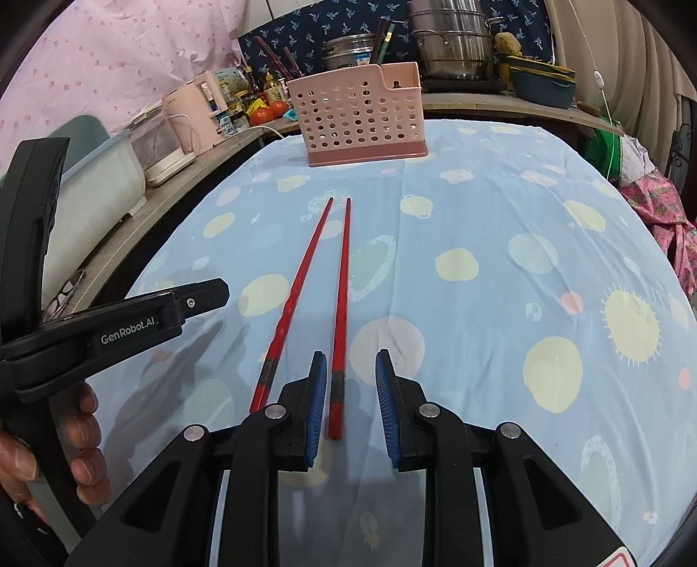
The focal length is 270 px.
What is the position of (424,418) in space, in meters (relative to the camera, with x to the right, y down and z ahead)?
(0.022, 0.038, 0.073)

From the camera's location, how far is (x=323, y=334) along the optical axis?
17.6cm

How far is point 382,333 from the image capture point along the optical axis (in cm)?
16.8

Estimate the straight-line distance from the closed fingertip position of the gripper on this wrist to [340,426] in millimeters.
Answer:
35

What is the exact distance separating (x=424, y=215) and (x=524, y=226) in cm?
9.6

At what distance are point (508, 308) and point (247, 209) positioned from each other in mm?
324

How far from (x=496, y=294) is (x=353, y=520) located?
16.3cm

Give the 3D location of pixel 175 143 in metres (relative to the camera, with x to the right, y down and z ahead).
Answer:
(-0.495, -0.422, 0.557)

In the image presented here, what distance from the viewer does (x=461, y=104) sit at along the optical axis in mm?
503

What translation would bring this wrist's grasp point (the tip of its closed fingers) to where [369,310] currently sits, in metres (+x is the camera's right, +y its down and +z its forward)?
(0.012, -0.025, 0.052)

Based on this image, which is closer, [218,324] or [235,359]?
[235,359]

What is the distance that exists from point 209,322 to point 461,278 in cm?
20.6

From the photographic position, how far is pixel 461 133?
0.391 meters

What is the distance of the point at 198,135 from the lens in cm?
59.9

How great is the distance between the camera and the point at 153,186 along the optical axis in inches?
20.81

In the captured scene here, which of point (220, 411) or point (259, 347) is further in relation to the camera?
point (259, 347)

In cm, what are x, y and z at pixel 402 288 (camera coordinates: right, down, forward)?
(3.7, -0.3, 18.8)

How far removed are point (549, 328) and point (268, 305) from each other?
0.673 feet

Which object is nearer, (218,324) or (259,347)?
(259,347)

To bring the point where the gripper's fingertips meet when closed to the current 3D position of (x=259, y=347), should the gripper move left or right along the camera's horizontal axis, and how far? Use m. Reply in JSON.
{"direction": "left", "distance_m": 0.065}

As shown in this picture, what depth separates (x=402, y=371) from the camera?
147mm

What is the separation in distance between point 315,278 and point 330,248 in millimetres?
35

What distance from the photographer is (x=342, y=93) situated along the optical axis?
290mm

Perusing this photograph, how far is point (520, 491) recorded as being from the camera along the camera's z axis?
41 millimetres

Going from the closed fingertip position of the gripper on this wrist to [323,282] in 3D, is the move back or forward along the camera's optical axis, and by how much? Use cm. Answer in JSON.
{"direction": "forward", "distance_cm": 7.9}

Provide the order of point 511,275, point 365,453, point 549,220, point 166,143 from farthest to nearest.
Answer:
point 166,143 > point 549,220 > point 511,275 > point 365,453

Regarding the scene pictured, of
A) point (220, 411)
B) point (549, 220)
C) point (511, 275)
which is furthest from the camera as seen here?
point (549, 220)
